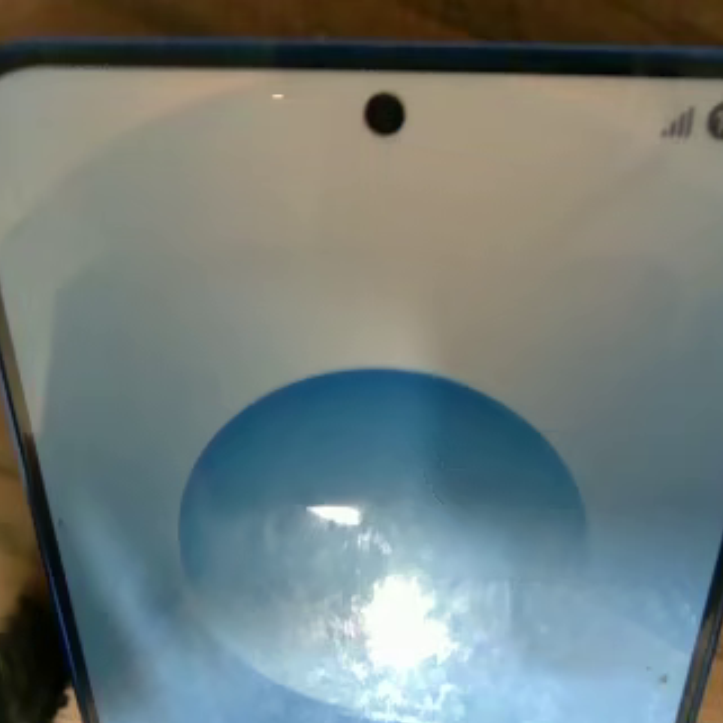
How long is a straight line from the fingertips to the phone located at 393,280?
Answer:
The gap is 53 millimetres.
